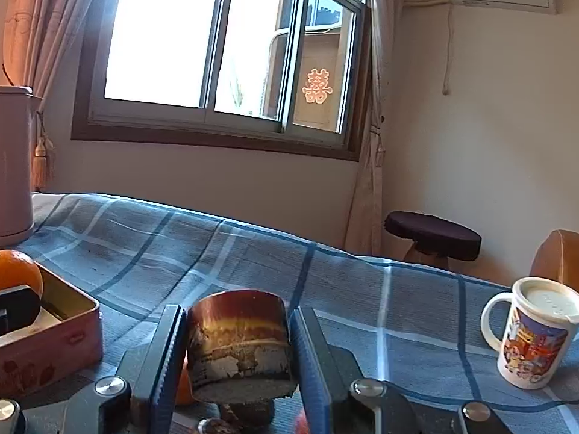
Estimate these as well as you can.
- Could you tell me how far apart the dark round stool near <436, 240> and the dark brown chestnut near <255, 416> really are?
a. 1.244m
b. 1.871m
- b. 1.871m
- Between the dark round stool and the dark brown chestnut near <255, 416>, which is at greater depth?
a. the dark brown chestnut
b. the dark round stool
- b. the dark round stool
